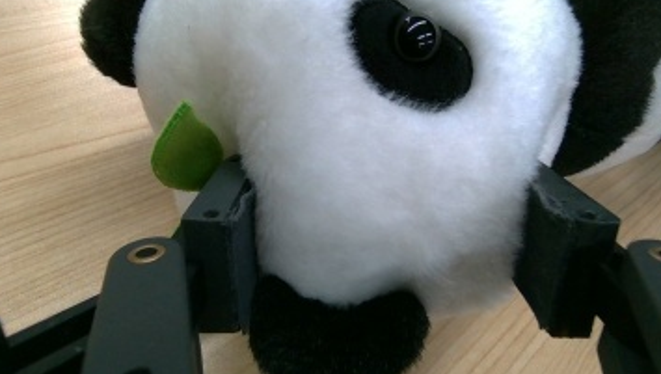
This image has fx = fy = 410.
What depth does the camera see the toy panda @ x=352, y=125 at, in millimetres? Just the number. Don't guess: give "can't see it" if it isn't shown.
82
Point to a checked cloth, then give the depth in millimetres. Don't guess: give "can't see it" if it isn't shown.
can't see it
Where in the image do you see a lime-green leaf, and how far from the camera (in millimetres)? Don't guess: give "can't see it" if it isn't shown.
x=185, y=147, 96 mm
